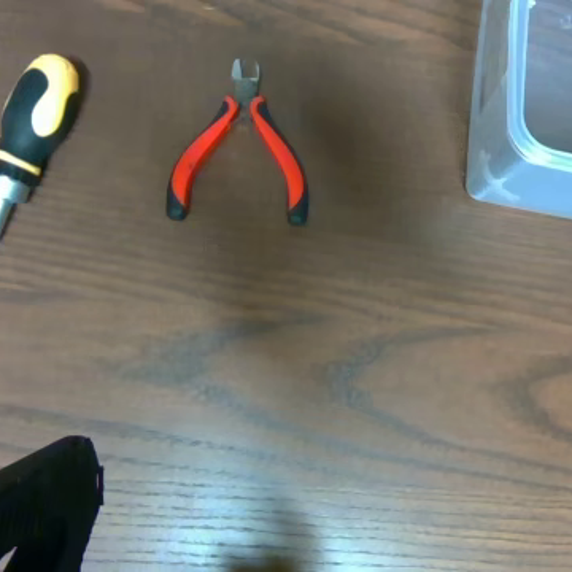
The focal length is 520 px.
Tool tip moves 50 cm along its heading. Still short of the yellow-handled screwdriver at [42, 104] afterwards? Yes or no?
No
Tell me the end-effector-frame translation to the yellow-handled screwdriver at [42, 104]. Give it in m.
It's 0.167 m to the left, 0.039 m up and 0.220 m forward.
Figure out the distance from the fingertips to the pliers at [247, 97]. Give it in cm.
The pliers at [247, 97] is 27.7 cm away.
